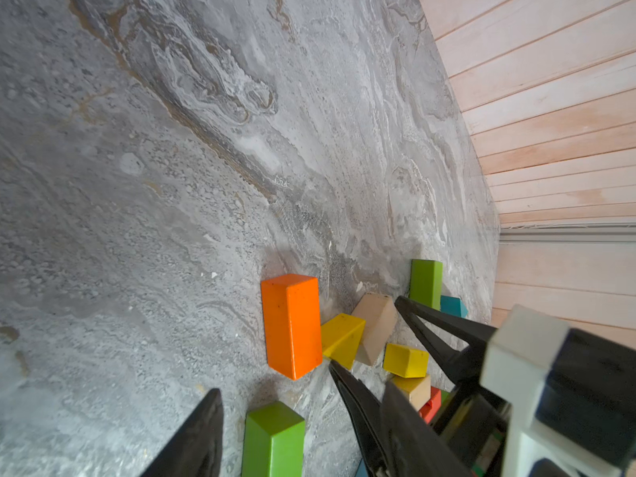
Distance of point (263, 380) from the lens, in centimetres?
That's 18.6 centimetres.
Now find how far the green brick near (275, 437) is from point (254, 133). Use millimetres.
That's roughly 181 millimetres.
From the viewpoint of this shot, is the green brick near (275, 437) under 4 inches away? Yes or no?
no
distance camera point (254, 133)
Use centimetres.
Roughly 17.9 centimetres.
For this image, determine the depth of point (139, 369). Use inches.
Estimated at 5.1 inches.
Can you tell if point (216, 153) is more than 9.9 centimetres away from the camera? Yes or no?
yes
